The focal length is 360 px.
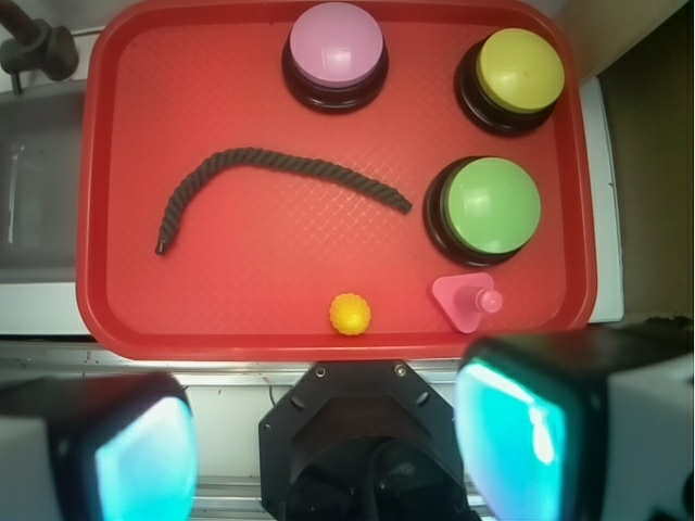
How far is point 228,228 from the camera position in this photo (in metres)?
0.29

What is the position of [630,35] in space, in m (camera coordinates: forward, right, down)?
(0.227, 0.218, -0.167)

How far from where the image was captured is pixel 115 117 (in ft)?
0.96

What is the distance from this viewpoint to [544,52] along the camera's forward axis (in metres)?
0.27

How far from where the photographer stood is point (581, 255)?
28.1cm

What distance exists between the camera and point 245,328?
28.5 centimetres

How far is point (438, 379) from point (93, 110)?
0.36 meters

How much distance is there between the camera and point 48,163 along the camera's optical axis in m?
0.30

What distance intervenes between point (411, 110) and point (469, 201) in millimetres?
100

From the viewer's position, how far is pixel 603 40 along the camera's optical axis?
0.25 metres

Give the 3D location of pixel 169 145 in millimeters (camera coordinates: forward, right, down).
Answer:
(291, -133, -99)

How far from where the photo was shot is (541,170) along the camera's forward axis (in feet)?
0.98

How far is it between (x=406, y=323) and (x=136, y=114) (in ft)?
0.93

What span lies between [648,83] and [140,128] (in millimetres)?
421

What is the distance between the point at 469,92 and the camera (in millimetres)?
283

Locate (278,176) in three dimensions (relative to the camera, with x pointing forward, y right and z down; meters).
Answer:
(0.292, -0.042, -0.073)

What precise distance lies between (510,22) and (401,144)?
15.3 centimetres

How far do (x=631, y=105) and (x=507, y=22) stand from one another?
0.13 metres
